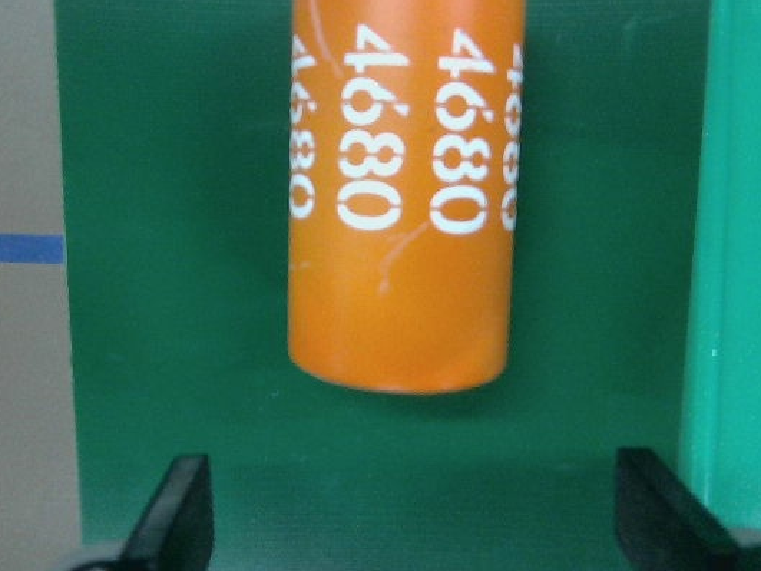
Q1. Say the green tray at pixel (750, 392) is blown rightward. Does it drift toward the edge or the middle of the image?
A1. the edge

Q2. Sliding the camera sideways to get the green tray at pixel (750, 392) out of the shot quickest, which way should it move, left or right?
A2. left

